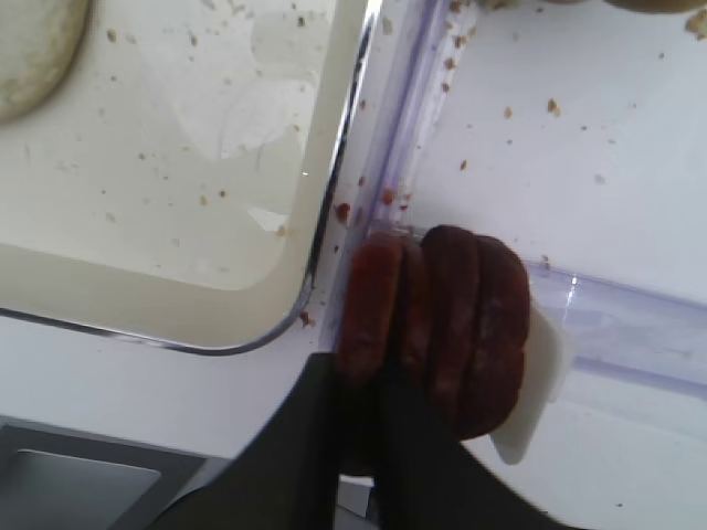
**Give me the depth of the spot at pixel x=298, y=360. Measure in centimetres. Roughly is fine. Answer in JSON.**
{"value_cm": 19}

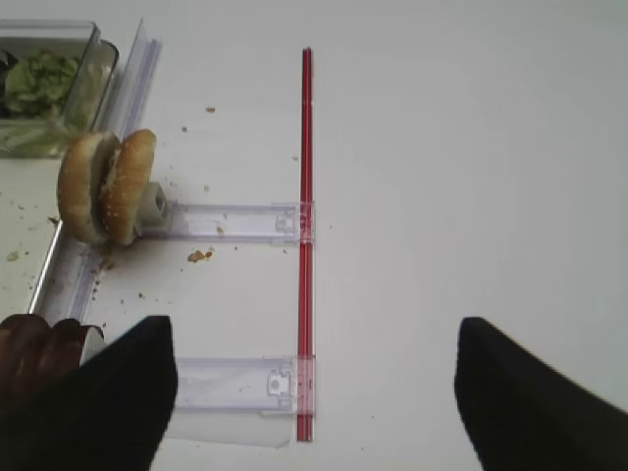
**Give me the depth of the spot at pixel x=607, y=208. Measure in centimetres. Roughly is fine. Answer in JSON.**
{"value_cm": 42}

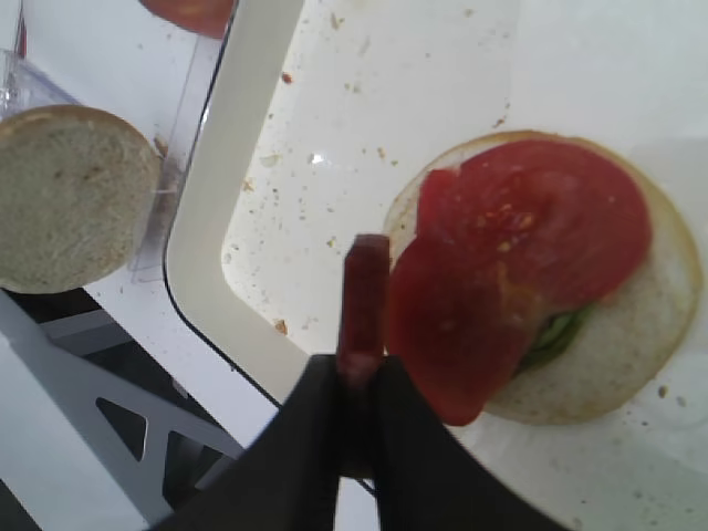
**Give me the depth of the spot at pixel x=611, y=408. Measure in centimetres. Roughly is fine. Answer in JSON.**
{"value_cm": 16}

